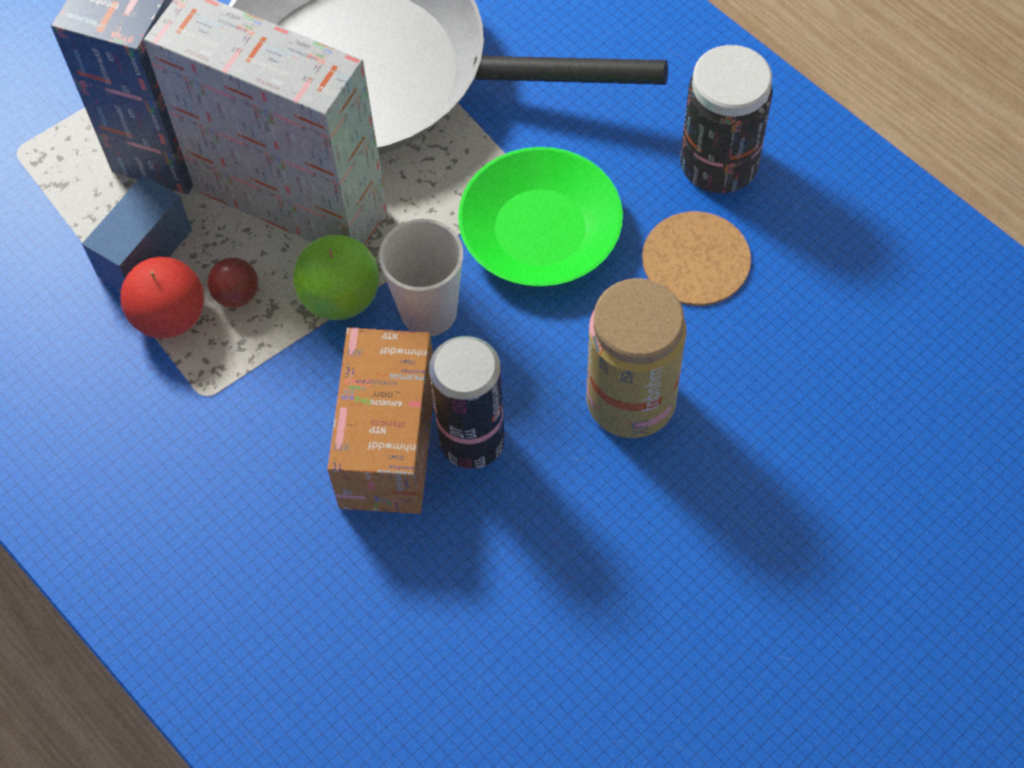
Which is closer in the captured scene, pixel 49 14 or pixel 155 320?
pixel 155 320

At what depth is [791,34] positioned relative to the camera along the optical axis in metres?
2.370

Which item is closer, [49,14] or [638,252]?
[638,252]

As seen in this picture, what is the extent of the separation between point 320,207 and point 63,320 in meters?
0.244

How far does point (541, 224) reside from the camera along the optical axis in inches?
56.35

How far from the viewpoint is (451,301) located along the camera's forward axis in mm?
1347

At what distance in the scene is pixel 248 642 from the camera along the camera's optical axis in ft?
4.165

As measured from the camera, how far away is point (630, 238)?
1.429 metres

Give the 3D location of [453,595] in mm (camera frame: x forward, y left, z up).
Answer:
(1283, 46, -165)

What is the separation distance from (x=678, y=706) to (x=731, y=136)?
0.469 meters

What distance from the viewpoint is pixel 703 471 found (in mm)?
1327

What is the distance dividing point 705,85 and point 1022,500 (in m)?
0.420

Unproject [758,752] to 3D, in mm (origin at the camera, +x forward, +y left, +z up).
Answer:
(1222, -183, -274)

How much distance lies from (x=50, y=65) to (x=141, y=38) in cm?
28.4

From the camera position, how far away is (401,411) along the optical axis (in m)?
1.271

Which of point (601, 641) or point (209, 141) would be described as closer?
point (601, 641)

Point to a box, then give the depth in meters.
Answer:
(382, 421), 1.268 meters

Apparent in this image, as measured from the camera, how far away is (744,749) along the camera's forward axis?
1.223 meters
